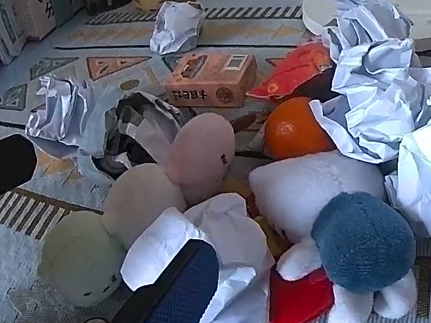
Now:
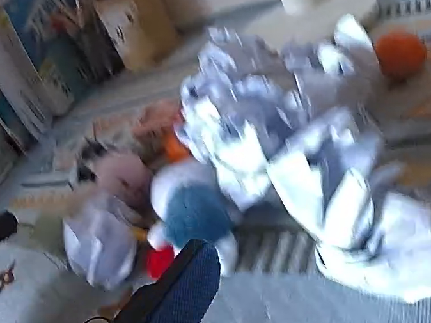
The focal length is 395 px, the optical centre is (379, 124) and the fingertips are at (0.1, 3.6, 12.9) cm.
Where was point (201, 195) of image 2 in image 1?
[386, 215]
